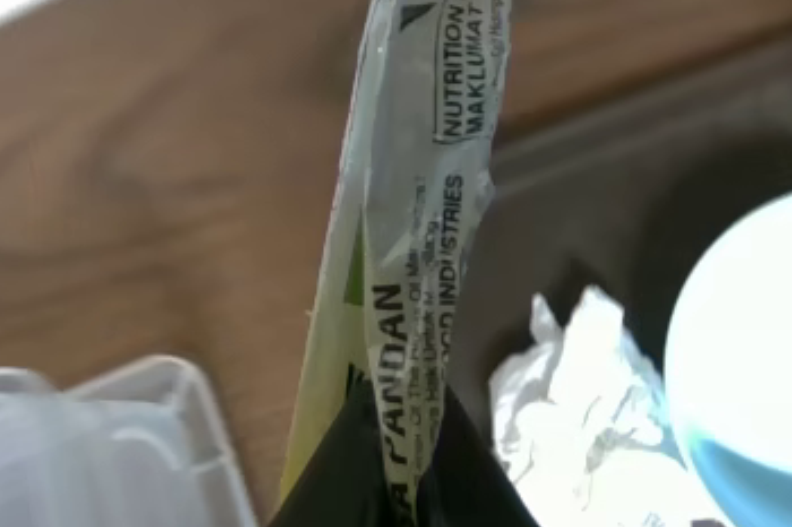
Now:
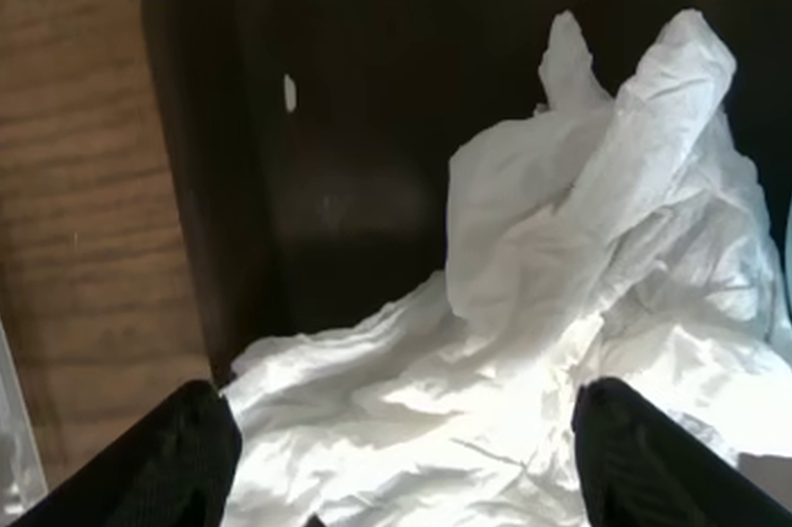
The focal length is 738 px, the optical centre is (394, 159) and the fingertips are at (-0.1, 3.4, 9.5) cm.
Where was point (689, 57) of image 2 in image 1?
[595, 314]
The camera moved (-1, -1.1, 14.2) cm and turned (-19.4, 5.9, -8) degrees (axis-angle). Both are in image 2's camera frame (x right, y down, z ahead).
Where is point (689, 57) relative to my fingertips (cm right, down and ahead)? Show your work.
Same point in image 1: (595, 314)
Lens distortion: small
Without the rotation = (595, 314) rotated by (19.4, -5.9, 8) degrees = (507, 82)
Parallax in x = 507 - 689 = -182 px
Pixels from centre = 507 - 394 = 113 px
Depth = (focal length * move right - pixels from centre * move ahead) / parallax = (738 * (-1) - 113 * 14.2) / (-182) = (-738 - 1604.6) / (-182) = -2342.6 / (-182) = 12.9 cm
Right of the camera = (x - centre x) * depth / focal length = (689 - 394) * 12.9 / 738 = 5.2 cm
Down from the camera = (y - centre y) * depth / focal length = (57 - 159) * 12.9 / 738 = -1.8 cm
From the fingertips = (right, down, depth) - fingertips = (5.2, -1.8, 12.9) - (-0.1, 3.4, 9.5) = (5.3, -5.2, 3.4) cm
Would the fingertips close on that exact spot? no
